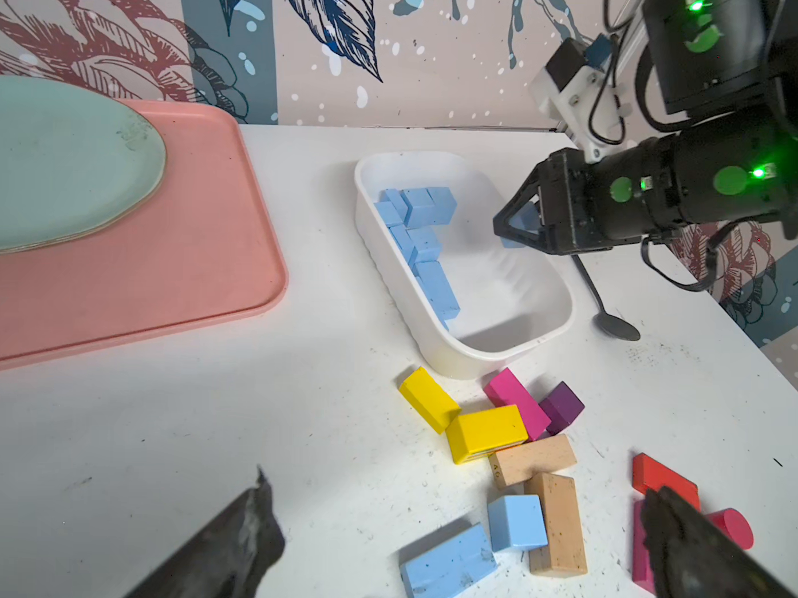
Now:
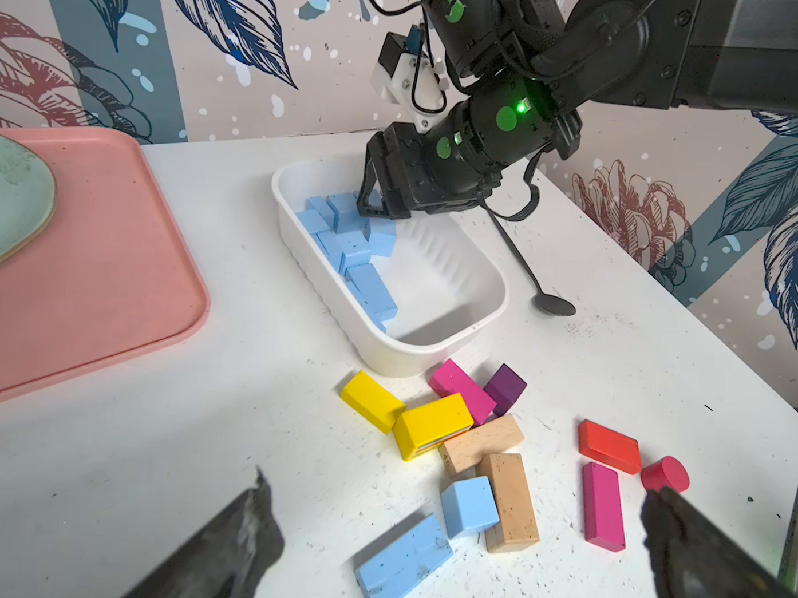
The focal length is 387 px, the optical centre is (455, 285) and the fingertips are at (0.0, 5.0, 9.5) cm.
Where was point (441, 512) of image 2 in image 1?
[487, 523]
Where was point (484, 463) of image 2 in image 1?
[534, 480]
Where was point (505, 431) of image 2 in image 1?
[558, 451]
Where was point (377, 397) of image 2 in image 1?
[434, 396]
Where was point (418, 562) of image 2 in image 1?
[463, 570]
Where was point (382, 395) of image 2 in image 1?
[439, 394]
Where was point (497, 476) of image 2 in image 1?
[548, 497]
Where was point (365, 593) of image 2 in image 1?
[409, 590]
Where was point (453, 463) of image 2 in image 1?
[503, 475]
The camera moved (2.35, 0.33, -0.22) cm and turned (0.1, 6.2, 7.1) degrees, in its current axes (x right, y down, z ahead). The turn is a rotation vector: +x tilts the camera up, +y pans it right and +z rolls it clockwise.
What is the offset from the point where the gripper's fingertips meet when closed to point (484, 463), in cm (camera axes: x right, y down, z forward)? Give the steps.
Same point in image 1: (534, 480)
Lens distortion: small
Without the rotation = (534, 480) rotated by (-0.1, -6.2, -7.1) degrees = (514, 469)
Shift in x = 514 - 484 = 30 px
Pixels from centre = 514 - 455 = 59 px
Depth = (focal length * move right - pixels from centre * move ahead) / shift = (387 * 2.35 - 59 * (-0.22)) / 30 = (909.45 - (-12.98)) / 30 = 922.43 / 30 = 30.7 cm
Right of the camera ≈ 2.3 cm
Down from the camera ≈ 13.2 cm
From the fingertips = (right, down, depth) - fingertips = (2.3, 13.2, 30.7) - (0.0, 5.0, 9.5) = (2.3, 8.2, 21.2) cm
Is that point where the fingertips would close? no
